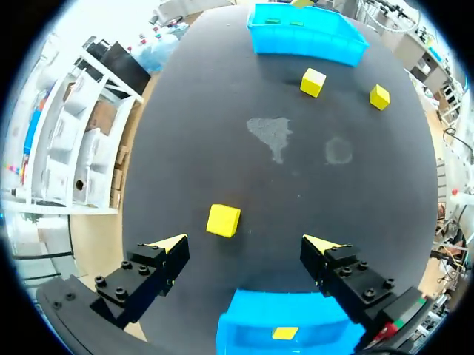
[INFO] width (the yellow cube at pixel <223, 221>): 3.3 centimetres
